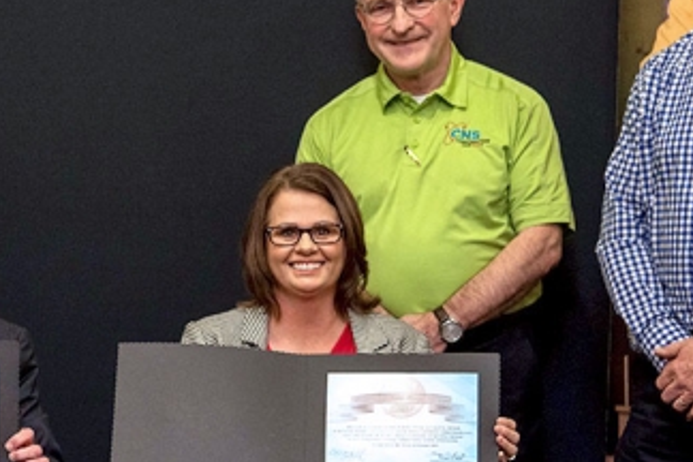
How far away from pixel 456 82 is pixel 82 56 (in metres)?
0.96

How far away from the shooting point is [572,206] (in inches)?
150

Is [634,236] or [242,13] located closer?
[634,236]

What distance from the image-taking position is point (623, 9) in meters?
3.67

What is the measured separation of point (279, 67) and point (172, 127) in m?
0.31

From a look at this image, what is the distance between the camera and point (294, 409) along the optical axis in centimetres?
221

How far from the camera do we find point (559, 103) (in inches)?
150

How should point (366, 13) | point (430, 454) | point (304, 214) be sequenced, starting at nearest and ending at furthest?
point (430, 454) → point (304, 214) → point (366, 13)

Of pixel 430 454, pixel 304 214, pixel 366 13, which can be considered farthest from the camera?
pixel 366 13

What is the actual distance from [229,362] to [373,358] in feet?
0.70

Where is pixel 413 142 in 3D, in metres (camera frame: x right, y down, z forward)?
(0.15, -0.20, 3.43)

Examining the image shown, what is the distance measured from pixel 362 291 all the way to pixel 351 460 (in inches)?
25.3

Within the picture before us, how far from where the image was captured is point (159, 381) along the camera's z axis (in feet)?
7.33

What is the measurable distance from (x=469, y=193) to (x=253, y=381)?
4.14 ft

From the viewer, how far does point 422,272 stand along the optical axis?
3345 mm

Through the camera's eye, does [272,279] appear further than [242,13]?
No

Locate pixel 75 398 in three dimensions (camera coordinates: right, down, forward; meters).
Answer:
(-0.69, 0.43, 3.83)

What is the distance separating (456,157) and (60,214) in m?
1.05

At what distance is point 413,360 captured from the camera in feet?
7.25

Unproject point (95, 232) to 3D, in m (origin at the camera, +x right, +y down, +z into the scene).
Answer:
(-0.64, 0.00, 3.79)

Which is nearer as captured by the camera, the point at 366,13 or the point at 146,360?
the point at 146,360

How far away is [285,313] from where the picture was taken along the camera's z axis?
2.76 meters

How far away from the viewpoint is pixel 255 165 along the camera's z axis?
3819 millimetres
